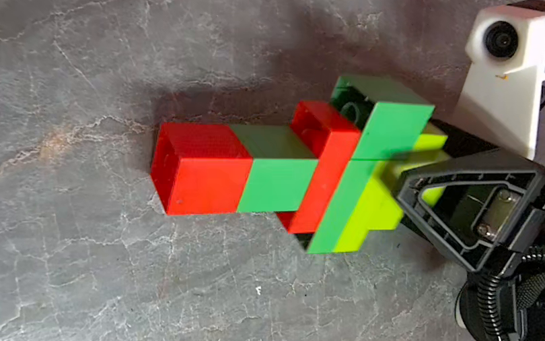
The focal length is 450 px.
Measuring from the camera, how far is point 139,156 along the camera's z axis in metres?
0.23

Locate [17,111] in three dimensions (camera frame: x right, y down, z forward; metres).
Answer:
(-0.115, -0.025, 0.182)

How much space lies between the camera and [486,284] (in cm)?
34.1

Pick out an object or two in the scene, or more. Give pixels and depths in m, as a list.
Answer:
- lime end brick (368,202): 0.277 m

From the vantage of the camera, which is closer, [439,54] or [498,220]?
[498,220]

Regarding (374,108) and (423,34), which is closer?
(374,108)

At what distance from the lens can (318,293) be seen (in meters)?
0.35

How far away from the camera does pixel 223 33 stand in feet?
0.86

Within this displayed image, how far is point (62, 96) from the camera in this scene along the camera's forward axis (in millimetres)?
197

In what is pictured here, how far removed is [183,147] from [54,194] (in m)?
0.07

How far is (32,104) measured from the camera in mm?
187

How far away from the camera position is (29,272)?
0.635ft

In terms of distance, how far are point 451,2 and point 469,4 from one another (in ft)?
0.11

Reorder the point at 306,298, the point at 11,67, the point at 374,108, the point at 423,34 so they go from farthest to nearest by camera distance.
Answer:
the point at 423,34 → the point at 306,298 → the point at 374,108 → the point at 11,67

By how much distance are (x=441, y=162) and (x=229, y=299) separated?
0.14 m

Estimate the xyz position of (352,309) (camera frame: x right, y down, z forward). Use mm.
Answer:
(55, 99, 379)

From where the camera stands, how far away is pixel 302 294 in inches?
13.20

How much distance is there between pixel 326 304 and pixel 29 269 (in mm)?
223
